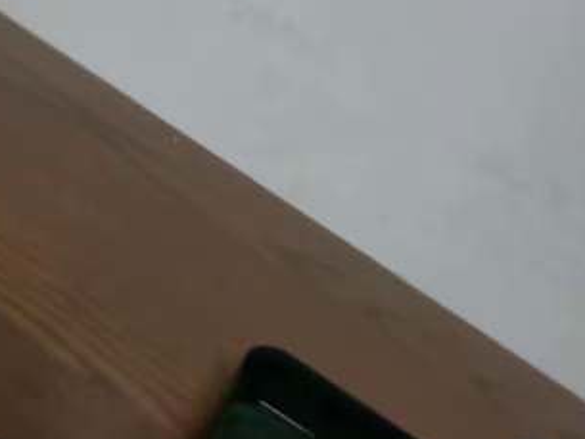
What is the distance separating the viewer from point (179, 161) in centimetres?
57.6

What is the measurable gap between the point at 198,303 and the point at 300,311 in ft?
0.318

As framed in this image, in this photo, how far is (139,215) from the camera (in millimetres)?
464

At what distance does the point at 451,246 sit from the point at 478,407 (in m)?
0.168

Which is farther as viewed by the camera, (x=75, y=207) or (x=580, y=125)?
(x=580, y=125)

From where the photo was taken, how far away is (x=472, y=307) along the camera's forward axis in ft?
2.093

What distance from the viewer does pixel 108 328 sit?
34.7 centimetres

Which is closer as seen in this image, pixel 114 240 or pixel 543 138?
pixel 114 240

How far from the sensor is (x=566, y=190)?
58.1 centimetres

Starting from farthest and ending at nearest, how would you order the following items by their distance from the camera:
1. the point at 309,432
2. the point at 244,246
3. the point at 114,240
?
1. the point at 244,246
2. the point at 114,240
3. the point at 309,432

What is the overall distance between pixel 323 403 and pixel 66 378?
0.141m

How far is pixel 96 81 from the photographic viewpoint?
62.1cm

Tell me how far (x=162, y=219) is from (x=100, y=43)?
246mm

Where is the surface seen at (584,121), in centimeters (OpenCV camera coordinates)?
(25.2, -8.4, 56.0)

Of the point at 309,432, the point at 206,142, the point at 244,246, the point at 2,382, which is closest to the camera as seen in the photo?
the point at 2,382

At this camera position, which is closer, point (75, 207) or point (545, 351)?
point (75, 207)

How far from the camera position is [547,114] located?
56.3 cm

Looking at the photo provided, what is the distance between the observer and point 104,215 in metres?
0.440

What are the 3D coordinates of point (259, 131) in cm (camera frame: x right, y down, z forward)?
(-3.3, -8.6, 62.0)

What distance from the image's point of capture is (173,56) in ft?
2.011

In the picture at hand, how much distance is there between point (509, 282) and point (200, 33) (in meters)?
0.385

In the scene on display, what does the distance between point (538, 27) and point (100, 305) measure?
42.4 centimetres

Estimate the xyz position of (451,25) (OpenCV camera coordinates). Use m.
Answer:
(0.136, -0.166, 0.555)
